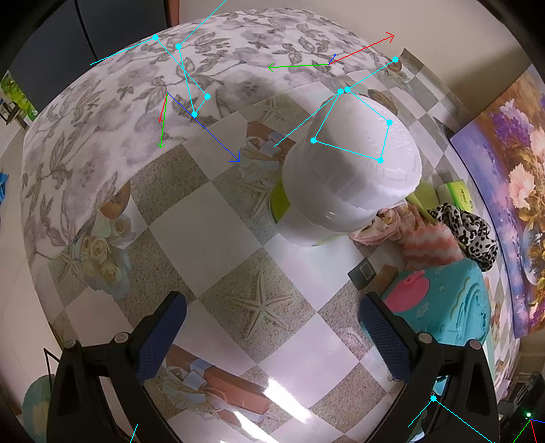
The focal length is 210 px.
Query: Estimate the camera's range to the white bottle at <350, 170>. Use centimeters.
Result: 6.3 cm.
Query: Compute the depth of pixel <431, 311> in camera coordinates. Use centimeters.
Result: 8.9 cm.
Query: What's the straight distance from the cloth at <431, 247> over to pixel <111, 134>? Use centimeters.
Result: 32.7 cm.
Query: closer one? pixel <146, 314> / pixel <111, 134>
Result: Pixel <146, 314>.
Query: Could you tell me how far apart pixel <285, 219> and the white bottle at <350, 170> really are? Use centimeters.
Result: 6.6 cm.
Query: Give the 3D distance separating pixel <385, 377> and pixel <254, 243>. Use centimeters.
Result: 18.3 cm.
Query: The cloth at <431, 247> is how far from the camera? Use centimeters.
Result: 14.0 cm.
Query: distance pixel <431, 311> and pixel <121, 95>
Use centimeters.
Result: 36.0 cm.
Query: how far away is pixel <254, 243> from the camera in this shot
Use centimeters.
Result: 15.4 cm.
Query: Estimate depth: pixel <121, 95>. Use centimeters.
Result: 16.5 cm.
